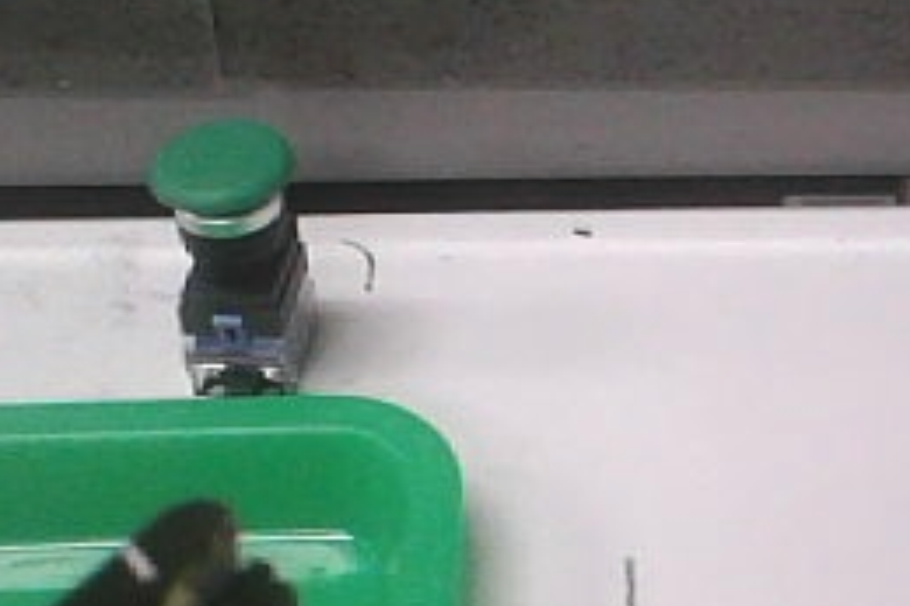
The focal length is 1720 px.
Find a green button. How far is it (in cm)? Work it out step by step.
Position in the image: (222, 166)
Endpoints: (152, 168), (292, 168)
Apparent size = 292 - 152 = 140 px
Actual size ~ 3.7 cm
Depth = focal length * actual size / apparent size = 1720 * 3.7 / 140 = 45.5 cm
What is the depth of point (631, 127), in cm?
56.6
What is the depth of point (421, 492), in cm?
43.8
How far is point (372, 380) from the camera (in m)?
0.511
